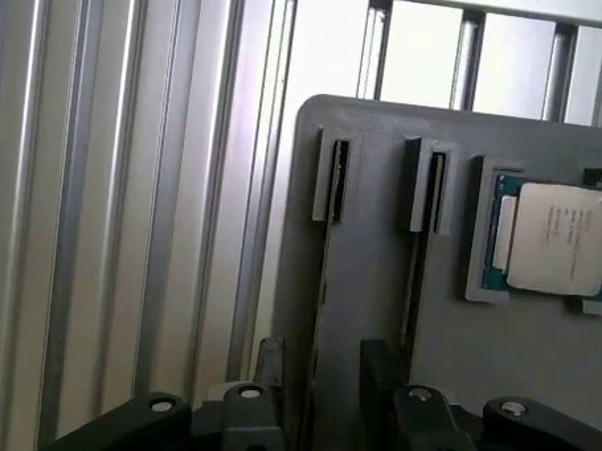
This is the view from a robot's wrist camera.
Prompt: Guess how far pixel <102, 151> is from the lens. (in meters) Number only.
Response: 0.215

Prompt: What is the depth value of the ram near <316, 319> (meters)? Number only.
Response: 0.200

Prompt: Looking at this photo, what's the depth of pixel <401, 348> (meters)? Number only.
Response: 0.218

